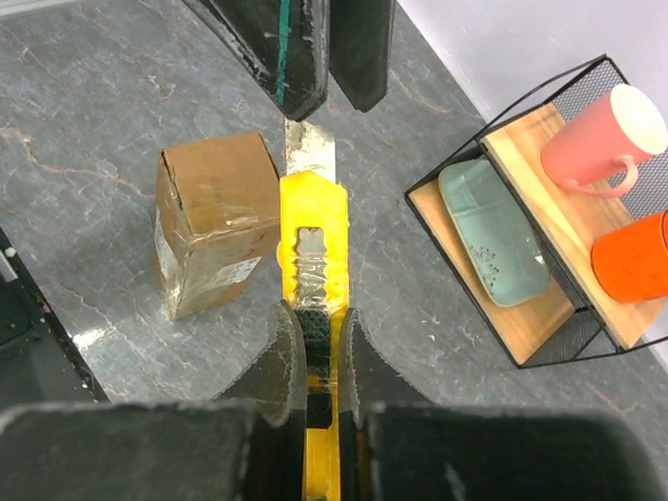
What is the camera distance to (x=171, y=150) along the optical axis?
11.42 inches

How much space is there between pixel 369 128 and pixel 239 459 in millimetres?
672

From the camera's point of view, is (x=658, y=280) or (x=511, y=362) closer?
(x=658, y=280)

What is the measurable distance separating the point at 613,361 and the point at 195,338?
64.6 cm

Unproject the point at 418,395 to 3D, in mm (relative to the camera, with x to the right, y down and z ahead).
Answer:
(15, 25, 78)

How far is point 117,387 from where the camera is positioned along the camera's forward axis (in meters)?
0.434

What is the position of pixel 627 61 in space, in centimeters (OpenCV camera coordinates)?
(40.6, -26.2, 61.4)

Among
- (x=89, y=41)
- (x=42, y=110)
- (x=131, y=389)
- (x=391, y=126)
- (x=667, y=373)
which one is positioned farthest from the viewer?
(x=667, y=373)

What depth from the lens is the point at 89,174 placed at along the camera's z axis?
492mm

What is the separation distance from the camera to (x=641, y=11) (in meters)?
0.577

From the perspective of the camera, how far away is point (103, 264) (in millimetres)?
466

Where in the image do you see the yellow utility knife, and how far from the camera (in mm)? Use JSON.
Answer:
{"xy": [312, 223], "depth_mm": 142}

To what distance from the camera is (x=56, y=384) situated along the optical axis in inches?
16.28

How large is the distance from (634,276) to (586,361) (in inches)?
10.77

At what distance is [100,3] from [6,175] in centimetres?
26.6

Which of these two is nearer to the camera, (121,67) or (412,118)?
(121,67)

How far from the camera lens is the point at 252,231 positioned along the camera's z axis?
296 millimetres

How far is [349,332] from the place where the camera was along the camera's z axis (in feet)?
0.379

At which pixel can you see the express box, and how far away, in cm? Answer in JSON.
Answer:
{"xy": [214, 223], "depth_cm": 28.3}
